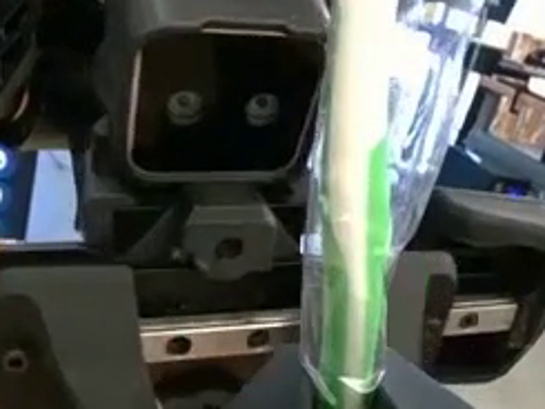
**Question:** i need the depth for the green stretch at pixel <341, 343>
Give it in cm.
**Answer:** 8.6

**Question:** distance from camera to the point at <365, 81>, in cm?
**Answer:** 7.3

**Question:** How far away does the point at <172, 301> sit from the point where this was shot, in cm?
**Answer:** 17.4

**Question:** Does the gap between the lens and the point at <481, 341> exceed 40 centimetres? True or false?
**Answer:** false

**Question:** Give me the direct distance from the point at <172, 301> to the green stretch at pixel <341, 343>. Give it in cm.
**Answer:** 9.5

